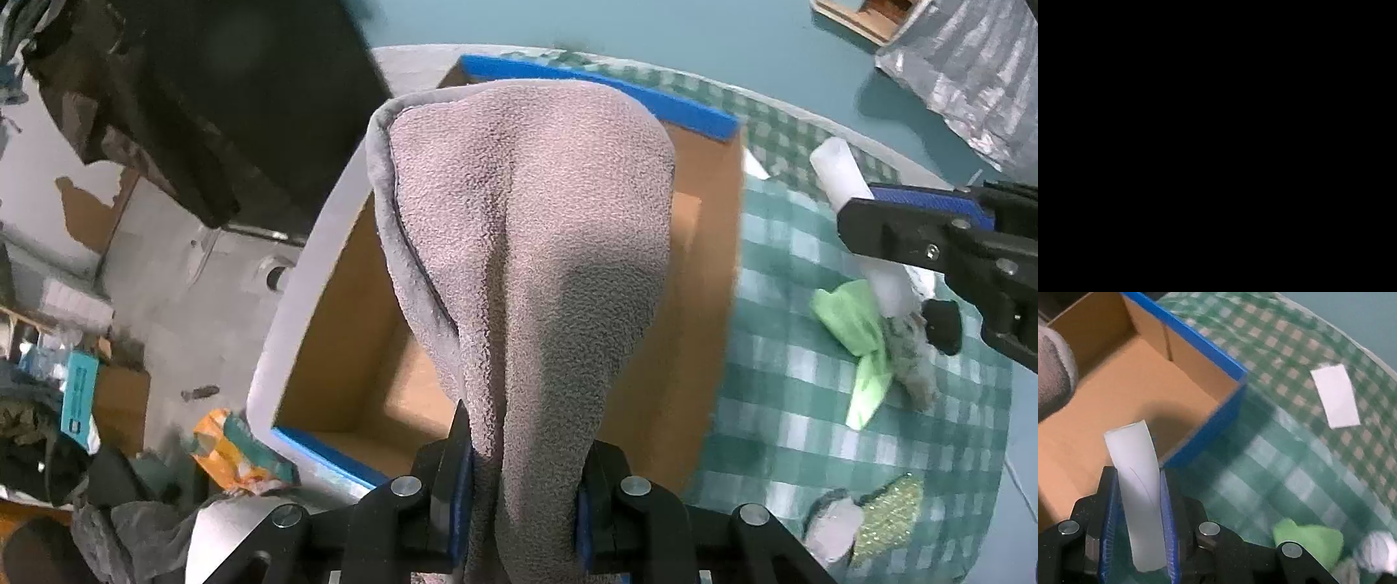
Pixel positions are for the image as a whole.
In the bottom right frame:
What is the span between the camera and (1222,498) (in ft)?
1.067

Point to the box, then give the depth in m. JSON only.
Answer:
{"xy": [1193, 368], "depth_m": 0.331}

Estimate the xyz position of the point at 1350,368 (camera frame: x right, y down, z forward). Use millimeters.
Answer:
(415, -189, 745)

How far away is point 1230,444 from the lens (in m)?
0.346

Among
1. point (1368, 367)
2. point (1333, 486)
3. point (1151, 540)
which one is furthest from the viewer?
point (1368, 367)

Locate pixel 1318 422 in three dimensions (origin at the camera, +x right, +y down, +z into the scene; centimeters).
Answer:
(27.8, -3.4, 70.5)

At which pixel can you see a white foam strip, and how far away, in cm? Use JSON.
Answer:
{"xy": [1138, 480], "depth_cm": 12.1}

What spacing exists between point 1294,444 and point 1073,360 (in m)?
0.283

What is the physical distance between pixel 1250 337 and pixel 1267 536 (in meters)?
0.640

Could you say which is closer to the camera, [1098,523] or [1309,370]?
[1098,523]

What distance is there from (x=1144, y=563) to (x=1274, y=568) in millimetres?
69

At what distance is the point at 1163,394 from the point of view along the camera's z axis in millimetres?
360

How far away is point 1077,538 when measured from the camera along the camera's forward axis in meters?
0.069

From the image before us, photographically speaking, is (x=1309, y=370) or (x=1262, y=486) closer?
(x=1262, y=486)

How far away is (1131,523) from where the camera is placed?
0.118 m

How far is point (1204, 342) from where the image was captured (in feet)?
0.862

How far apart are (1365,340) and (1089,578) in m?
0.885

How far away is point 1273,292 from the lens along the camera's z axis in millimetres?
793

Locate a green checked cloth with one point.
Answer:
(1381, 440)

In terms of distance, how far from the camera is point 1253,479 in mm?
334
